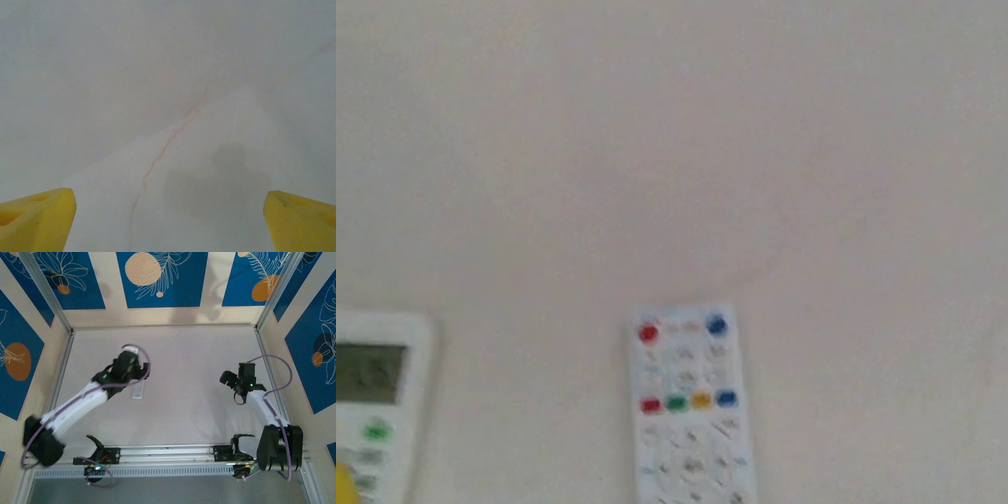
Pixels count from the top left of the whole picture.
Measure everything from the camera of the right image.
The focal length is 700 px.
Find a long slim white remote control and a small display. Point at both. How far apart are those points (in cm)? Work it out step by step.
Long slim white remote control: pixel (695, 494), depth ≈ 28.9 cm
Small display: pixel (363, 373), depth ≈ 31.8 cm
Difference in the image plane ≈ 15.8 cm
Depth difference = 31.8 - 28.9 = 2.9 cm
Total distance = √(difference in the image plane² + depth difference²) = √(15.8² + 2.9²) = 16.1 cm
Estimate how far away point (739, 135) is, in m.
0.371
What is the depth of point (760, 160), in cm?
36.3
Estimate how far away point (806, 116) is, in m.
0.374
